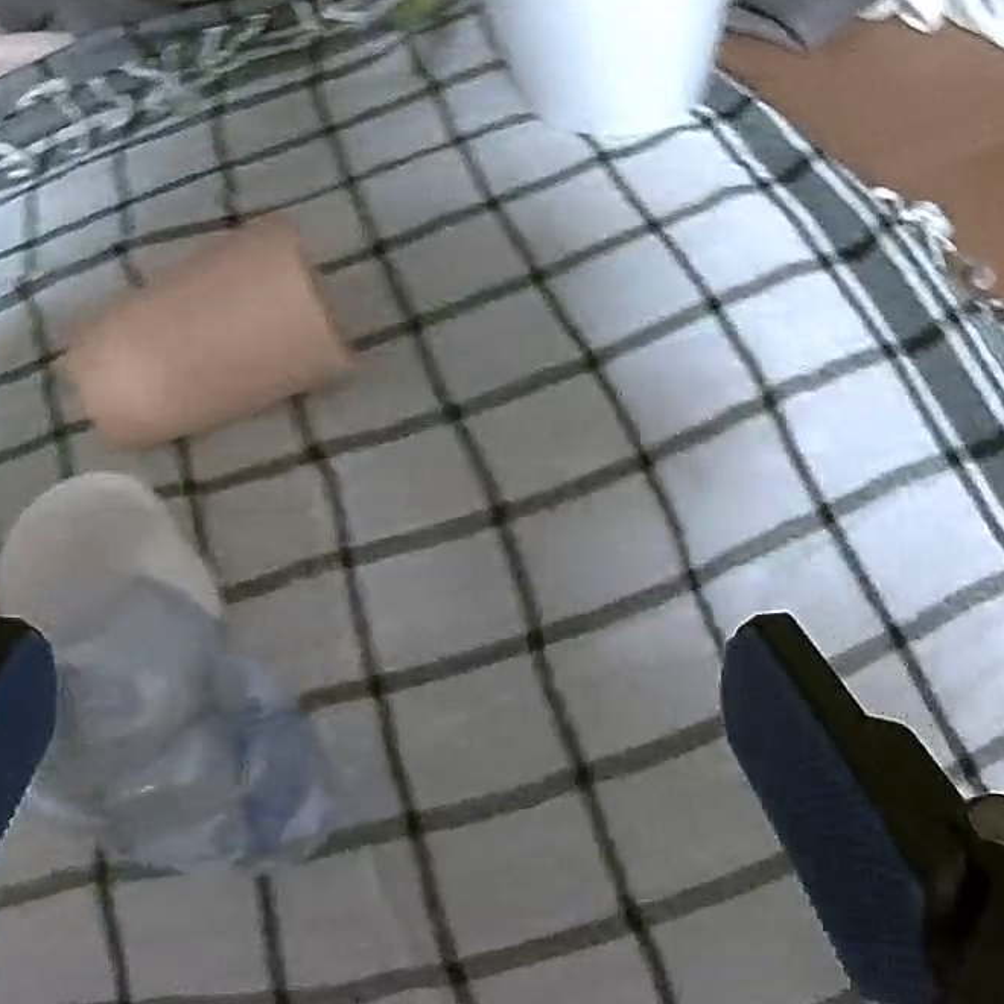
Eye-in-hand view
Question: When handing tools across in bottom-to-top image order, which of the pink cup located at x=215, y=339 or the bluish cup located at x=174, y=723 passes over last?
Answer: the pink cup

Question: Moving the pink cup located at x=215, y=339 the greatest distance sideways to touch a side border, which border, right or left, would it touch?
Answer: right

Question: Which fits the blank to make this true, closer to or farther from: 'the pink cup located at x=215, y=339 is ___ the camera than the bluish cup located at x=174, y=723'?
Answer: farther from

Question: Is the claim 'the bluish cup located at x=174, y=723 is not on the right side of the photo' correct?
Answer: yes

